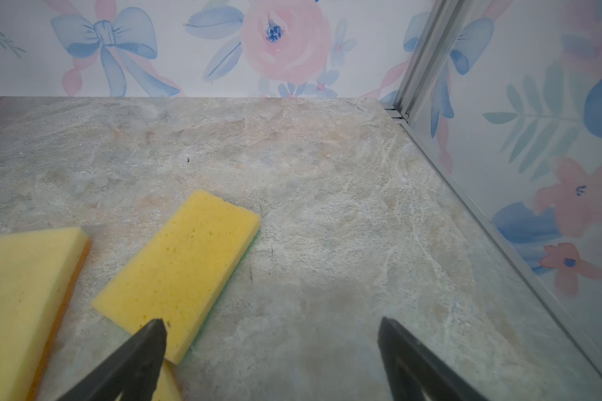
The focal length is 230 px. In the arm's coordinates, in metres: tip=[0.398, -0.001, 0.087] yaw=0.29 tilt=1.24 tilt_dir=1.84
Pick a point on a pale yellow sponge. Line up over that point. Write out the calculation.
Pale yellow sponge: at (169, 284)
Going straight down, the gripper lands at: (264, 370)
Offset right in the image ≈ -0.068 m
Offset up in the image ≈ 0.043 m
Image right, in the arm's axes = (cos(yaw), sin(yaw)) = (cos(0.29), sin(0.29)) = (0.958, 0.286)
Image up, in the arm's axes = (-sin(yaw), cos(yaw)) = (-0.286, 0.958)
Move = offset right * image right + offset up * image up = -0.068 * (0.958, 0.286) + 0.043 * (-0.286, 0.958) = (-0.077, 0.022) m
Goal = tip + move = (0.398, -0.001) + (-0.077, 0.022) = (0.321, 0.021) m
Distance to move = sqrt((-0.077)^2 + 0.022^2) = 0.080 m
Already lined up (within 0.02 m)? 0.080 >= 0.02, so no
